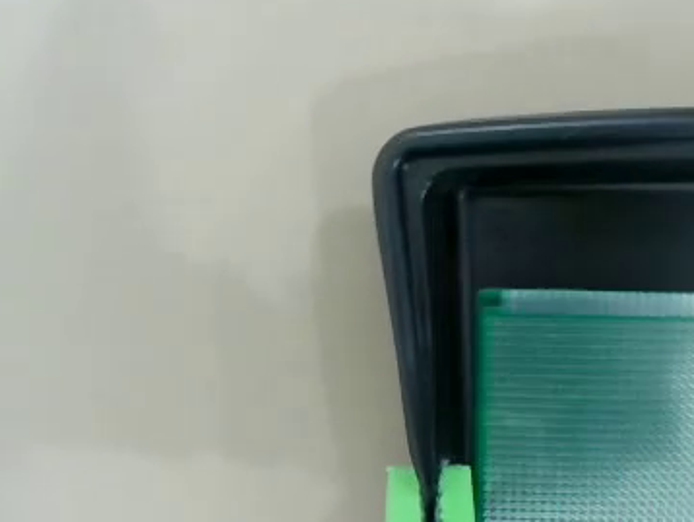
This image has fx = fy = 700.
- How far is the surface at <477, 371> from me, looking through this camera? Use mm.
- The surface at <477, 371> has a depth from the camera of 160 mm.
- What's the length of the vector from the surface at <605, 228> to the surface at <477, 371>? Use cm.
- The distance separating the surface at <605, 228> and the surface at <477, 371> is roughly 4.5 cm.
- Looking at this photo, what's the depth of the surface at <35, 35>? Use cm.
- The distance between the lens and the surface at <35, 35> is 16.2 cm.
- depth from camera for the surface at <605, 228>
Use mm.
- The distance between the lens and the surface at <605, 228> is 151 mm.
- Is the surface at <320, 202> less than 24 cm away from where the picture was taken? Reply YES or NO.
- YES
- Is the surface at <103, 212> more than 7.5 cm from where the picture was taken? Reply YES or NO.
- YES
